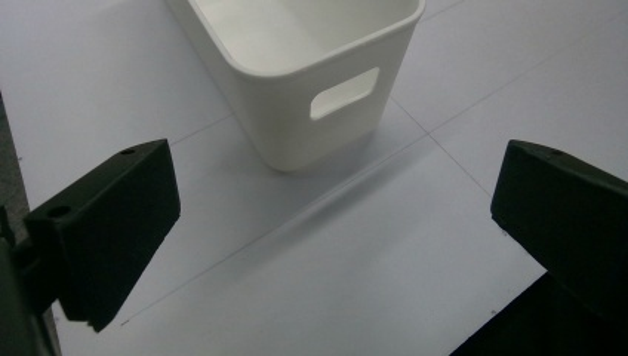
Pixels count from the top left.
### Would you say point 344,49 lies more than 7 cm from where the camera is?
Yes

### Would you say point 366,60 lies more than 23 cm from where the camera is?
No

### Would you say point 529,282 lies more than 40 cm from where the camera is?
No

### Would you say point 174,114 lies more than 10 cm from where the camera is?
Yes

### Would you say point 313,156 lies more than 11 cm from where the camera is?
Yes

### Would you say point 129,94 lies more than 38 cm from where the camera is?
No

